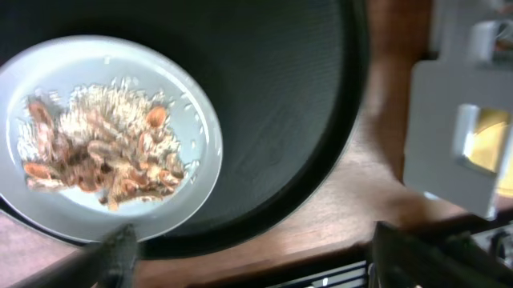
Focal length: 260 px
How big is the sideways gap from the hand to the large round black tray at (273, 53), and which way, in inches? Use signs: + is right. 0.6
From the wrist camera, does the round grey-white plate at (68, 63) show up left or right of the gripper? left
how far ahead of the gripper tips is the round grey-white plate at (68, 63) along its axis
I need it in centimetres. 13.6
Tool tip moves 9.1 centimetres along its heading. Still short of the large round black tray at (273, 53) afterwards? Yes
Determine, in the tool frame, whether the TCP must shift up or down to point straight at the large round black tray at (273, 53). up
